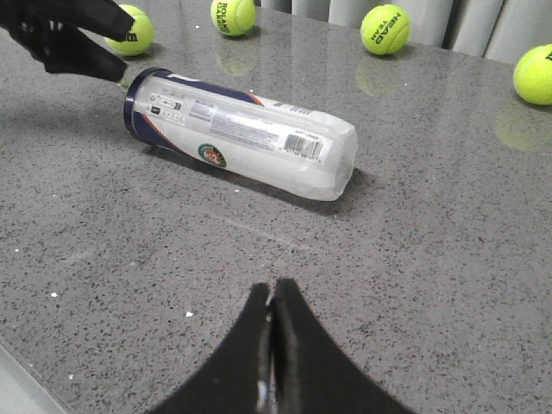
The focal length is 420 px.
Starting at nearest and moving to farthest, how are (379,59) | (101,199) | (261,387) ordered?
1. (261,387)
2. (101,199)
3. (379,59)

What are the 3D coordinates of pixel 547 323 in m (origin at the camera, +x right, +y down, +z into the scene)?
(0.184, 0.085, 0.288)

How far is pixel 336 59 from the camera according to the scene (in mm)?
600

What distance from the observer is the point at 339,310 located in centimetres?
29.6

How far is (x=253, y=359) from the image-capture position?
0.08 meters

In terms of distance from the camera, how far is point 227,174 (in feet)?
1.34

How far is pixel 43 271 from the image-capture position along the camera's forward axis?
32.4cm

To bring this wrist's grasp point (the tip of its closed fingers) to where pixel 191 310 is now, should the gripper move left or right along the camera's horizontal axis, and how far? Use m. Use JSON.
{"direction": "left", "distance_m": 0.060}

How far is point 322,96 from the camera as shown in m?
0.53

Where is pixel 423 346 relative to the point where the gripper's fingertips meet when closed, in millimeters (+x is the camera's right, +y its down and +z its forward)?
(94, 64, 159)

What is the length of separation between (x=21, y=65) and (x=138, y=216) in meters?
0.37

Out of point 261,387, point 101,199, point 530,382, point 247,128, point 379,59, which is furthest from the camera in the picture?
point 379,59

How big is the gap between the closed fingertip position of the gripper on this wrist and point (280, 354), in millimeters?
26

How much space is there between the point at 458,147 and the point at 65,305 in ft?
1.27

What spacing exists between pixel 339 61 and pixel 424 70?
0.376 feet

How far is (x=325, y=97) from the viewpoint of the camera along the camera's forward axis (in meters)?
0.52

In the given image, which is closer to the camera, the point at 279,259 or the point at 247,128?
the point at 279,259

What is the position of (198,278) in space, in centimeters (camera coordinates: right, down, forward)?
(-5.6, 6.0, 31.7)

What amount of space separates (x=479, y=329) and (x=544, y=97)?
32.9 centimetres

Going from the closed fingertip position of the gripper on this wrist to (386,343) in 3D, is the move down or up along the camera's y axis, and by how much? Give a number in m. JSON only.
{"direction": "down", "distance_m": 0.063}

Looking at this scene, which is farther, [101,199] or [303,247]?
[101,199]

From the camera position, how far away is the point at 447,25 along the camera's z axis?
0.63 m

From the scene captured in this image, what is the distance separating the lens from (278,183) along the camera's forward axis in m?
0.36

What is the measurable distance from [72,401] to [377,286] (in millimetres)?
210

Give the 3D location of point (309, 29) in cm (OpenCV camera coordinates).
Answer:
(5.7, -26.7, 68.2)

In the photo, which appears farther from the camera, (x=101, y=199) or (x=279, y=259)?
(x=101, y=199)

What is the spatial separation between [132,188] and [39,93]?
0.24m
